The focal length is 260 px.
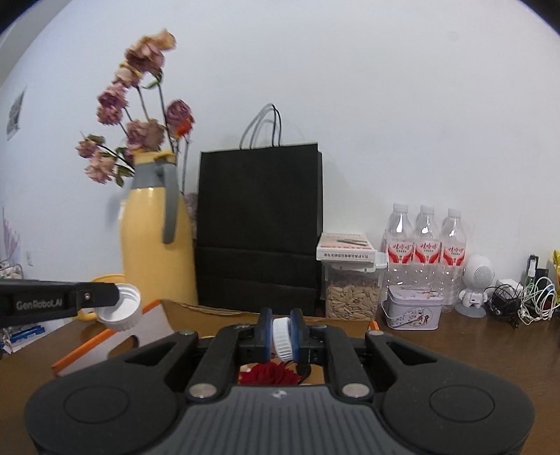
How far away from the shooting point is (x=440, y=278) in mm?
471

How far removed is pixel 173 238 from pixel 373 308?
1.193 ft

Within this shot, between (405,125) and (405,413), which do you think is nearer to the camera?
(405,413)

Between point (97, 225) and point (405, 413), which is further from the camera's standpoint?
point (97, 225)

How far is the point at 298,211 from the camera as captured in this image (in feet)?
1.51

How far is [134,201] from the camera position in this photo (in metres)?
0.39

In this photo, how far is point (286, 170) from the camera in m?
0.46

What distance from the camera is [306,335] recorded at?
10.0 centimetres

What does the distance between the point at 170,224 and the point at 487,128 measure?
0.71 meters

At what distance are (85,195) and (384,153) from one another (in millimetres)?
985

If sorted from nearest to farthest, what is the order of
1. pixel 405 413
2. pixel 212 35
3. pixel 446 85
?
pixel 405 413, pixel 446 85, pixel 212 35

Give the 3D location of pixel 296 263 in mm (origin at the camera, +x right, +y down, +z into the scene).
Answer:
(29, 20, 479)

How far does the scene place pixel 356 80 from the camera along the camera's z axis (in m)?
0.48

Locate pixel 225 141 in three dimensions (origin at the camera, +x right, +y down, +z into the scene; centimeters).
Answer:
(-13.6, -27.3, 58.7)

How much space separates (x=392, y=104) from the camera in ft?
1.57

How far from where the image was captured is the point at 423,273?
481 mm

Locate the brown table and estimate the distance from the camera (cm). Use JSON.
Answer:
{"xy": [473, 350], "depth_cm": 33.0}

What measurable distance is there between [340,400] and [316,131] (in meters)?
0.57
